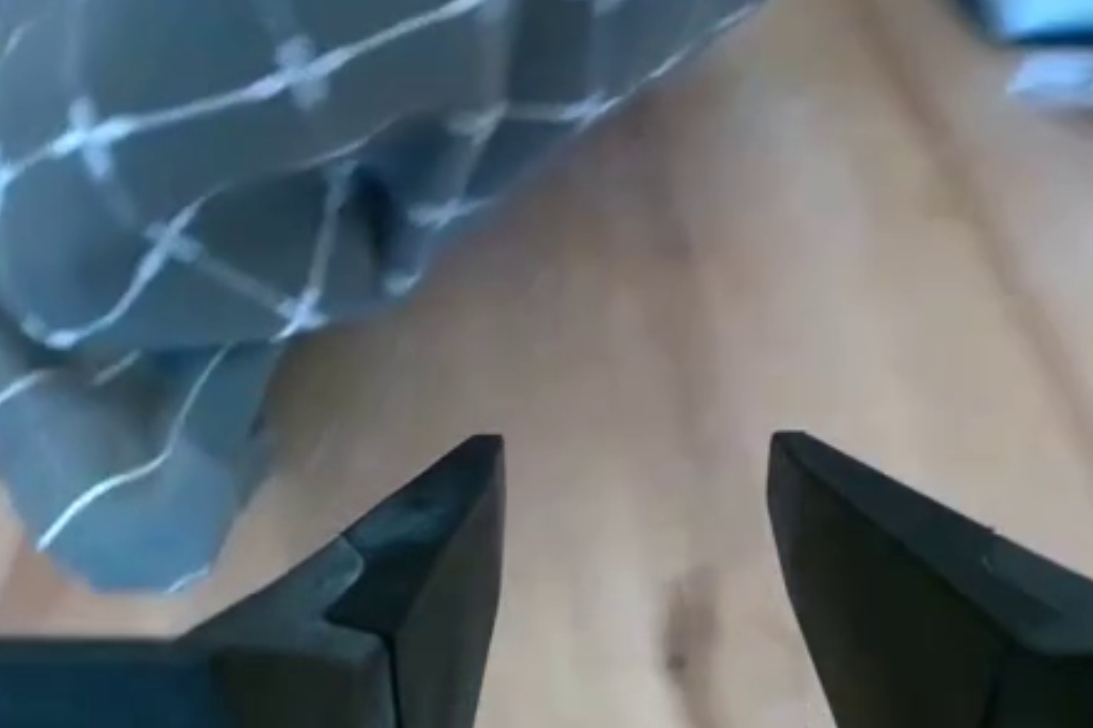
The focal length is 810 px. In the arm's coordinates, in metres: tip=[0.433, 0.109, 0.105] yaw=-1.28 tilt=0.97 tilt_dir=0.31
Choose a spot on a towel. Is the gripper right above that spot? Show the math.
Towel: at (294, 147)
Where the gripper would land: (618, 674)
Offset right in the image: about -0.050 m
Offset up in the image: about 0.046 m
Image right, in the arm's axes = (cos(yaw), sin(yaw)) = (cos(-1.28), sin(-1.28)) = (0.287, -0.958)
Image up, in the arm's axes = (-sin(yaw), cos(yaw)) = (0.958, 0.287)
Move = offset right * image right + offset up * image up = -0.050 * (0.287, -0.958) + 0.046 * (0.958, 0.287) = (0.030, 0.061) m
Target = tip + move = (0.433, 0.109) + (0.030, 0.061) = (0.463, 0.170) m
Distance to move = sqrt(0.030^2 + 0.061^2) = 0.068 m
Lined up (within 0.02 m)? 0.068 >= 0.02, so no
